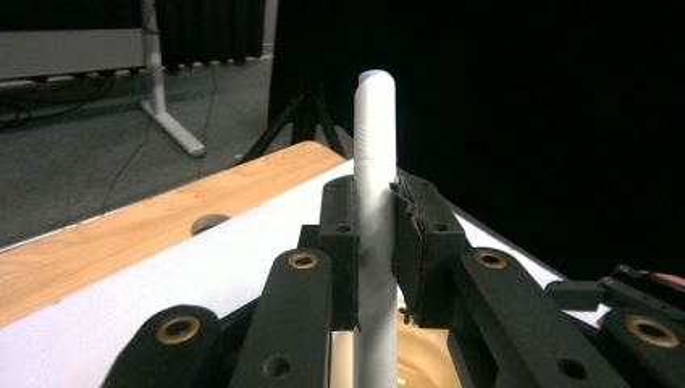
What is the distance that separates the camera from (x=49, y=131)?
1.43 metres

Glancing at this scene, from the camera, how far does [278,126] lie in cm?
146.8

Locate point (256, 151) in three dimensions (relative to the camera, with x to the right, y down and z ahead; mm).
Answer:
(-361, -182, 1463)

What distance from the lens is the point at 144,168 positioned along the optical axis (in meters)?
1.39

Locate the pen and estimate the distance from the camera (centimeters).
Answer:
[375, 162], 8.7 centimeters

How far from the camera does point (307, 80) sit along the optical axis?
4.566ft

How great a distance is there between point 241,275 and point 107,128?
1.57 m

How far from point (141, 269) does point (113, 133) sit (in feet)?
4.90

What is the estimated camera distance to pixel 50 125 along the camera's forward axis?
57.70 inches

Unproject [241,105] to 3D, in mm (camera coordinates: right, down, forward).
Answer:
(-568, -499, 1968)

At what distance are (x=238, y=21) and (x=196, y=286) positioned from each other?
7.447ft

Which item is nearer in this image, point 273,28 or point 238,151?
point 238,151

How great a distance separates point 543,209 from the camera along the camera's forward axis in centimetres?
79.0

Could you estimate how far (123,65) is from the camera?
1.47 metres

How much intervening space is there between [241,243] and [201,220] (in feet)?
0.24

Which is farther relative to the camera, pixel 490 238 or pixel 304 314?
pixel 490 238

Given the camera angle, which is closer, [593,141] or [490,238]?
[490,238]

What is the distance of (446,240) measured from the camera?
7.3cm
